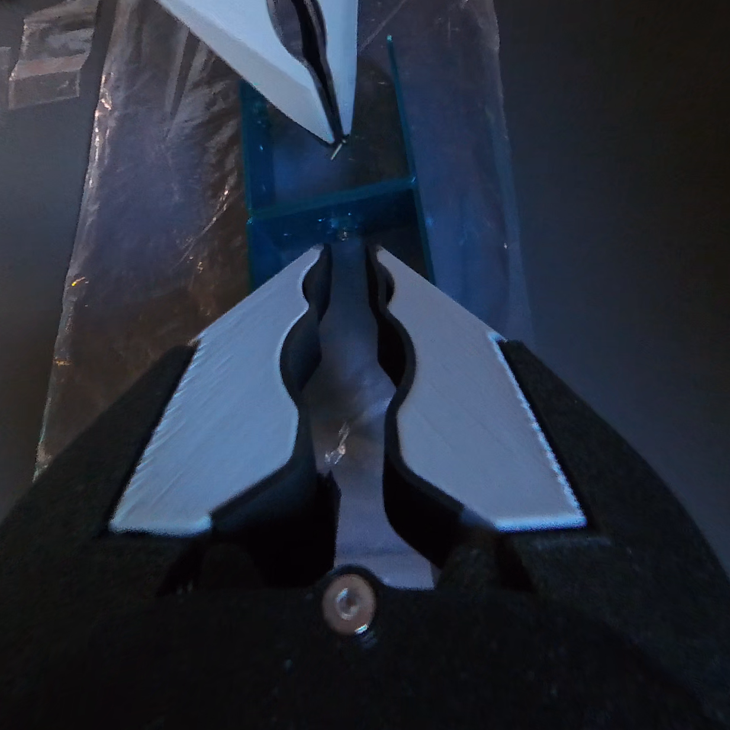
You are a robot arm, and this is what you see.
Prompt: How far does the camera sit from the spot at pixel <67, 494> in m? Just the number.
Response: 0.070

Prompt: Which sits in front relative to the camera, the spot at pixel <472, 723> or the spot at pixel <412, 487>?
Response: spot at pixel <472, 723>

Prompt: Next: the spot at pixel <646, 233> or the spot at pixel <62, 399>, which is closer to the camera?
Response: spot at pixel <646, 233>

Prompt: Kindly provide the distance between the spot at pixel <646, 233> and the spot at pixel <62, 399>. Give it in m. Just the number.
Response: 0.213

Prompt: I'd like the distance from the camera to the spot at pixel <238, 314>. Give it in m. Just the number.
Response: 0.102

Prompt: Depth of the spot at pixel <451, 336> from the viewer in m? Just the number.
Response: 0.097

